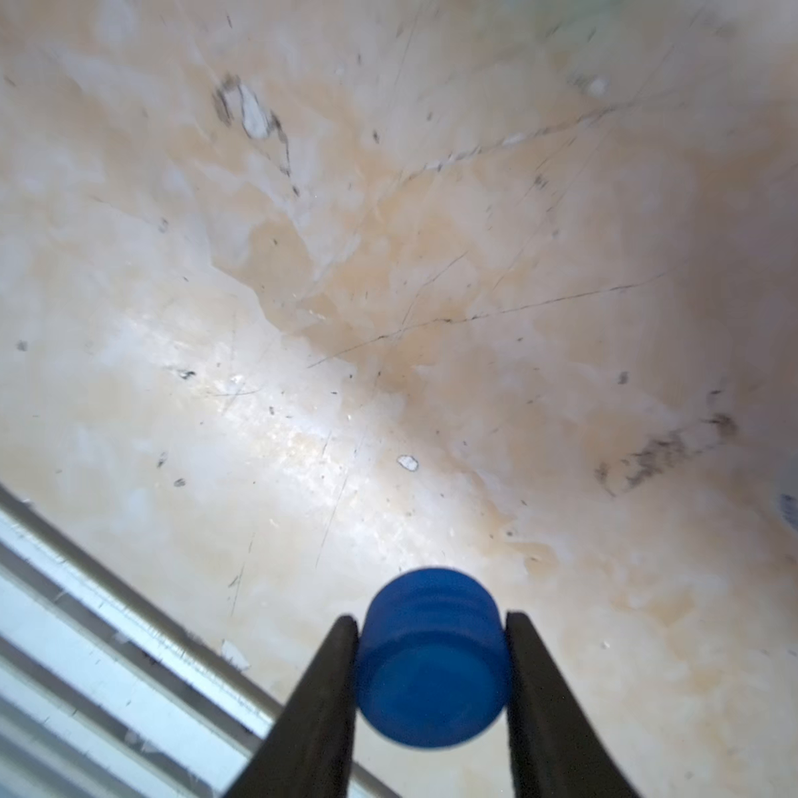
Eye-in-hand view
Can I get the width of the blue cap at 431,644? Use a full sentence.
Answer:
The blue cap at 431,644 is approximately 1.1in in width.
